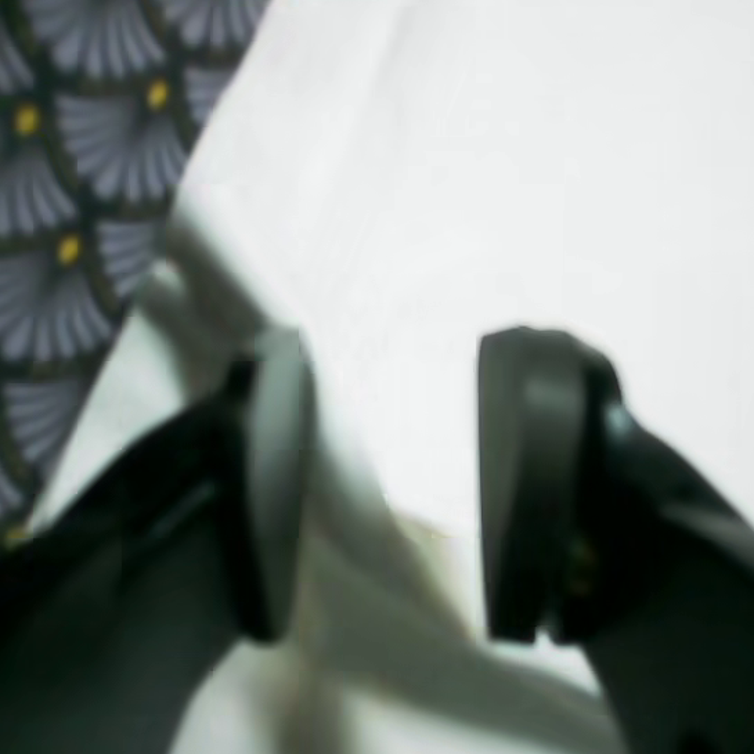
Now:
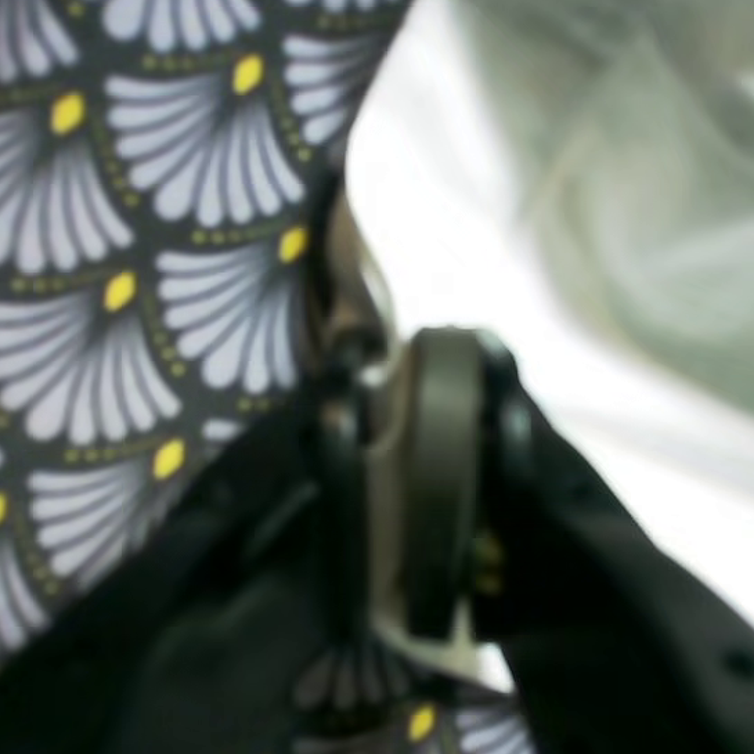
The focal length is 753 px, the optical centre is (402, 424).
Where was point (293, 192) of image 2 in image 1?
[13, 501]
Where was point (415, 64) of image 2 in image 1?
[102, 401]
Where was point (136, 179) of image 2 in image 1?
out of view
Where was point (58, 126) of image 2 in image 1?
out of view
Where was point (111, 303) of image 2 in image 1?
out of view
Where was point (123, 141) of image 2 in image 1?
out of view
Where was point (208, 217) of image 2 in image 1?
out of view
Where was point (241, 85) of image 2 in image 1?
out of view
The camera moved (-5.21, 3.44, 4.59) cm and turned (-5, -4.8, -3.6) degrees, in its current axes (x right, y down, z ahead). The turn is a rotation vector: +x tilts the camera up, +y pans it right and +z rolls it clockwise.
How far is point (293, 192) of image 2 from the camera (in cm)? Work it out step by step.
Same point in image 1: (13, 501)
Lens distortion: small
With the camera's turn undone = (13, 501) rotated by (5, 4.8, 3.6) degrees = (89, 412)
Disparity in y = 412 - 192 = 220 px
Pixels from centre = 412 - 424 = -12 px
Depth = (focal length × move down - pixels from centre × move ahead) / disparity = (753 × 3.44 - (-12) × 4.59) / 220 = (2590.32 - (-55.08)) / 220 = 2645.4 / 220 = 12.0 cm
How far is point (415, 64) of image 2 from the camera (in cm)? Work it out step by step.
Same point in image 1: (102, 401)
Lens distortion: small
With the camera's turn undone = (102, 401) rotated by (5, 4.8, 3.6) degrees = (175, 320)
Disparity in y = 320 - 64 = 256 px
Pixels from centre = 320 - 424 = -104 px
Depth = (focal length × move down - pixels from centre × move ahead) / disparity = (753 × 3.44 - (-104) × 4.59) / 256 = (2590.32 - (-477.36)) / 256 = 3067.68 / 256 = 12.0 cm
